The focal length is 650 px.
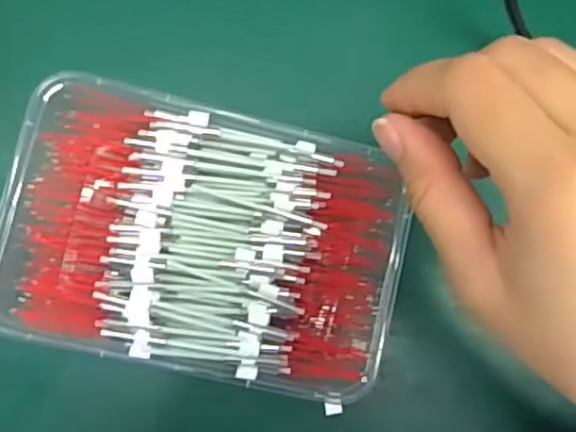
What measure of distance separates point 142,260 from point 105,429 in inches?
4.57

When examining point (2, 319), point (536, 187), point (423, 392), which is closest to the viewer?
point (536, 187)

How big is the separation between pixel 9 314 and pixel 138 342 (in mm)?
53

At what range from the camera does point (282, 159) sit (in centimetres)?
29.3

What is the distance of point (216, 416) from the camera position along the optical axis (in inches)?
14.20

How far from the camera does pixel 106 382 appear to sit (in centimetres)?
34.1

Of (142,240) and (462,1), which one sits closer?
(142,240)

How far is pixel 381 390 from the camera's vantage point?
35.9cm

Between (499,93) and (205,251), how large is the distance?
151 millimetres

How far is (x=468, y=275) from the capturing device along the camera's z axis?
182 millimetres

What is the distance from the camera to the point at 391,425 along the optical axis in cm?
35.9

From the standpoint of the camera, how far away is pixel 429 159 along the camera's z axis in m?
0.191

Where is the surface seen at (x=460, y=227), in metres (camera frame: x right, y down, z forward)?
(0.050, 0.003, 0.185)

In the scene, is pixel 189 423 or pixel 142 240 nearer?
pixel 142 240

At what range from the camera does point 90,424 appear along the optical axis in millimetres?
336

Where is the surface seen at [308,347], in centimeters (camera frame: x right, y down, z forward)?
(0.9, 5.7, 28.0)

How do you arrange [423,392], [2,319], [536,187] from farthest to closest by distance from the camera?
[423,392]
[2,319]
[536,187]

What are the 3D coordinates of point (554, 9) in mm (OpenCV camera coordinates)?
(149, -115, 357)

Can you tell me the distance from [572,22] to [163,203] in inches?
9.83

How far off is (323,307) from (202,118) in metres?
0.097

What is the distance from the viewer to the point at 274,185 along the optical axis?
28.5 centimetres

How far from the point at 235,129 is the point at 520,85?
14.6 centimetres

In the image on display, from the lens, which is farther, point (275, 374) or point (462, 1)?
point (462, 1)
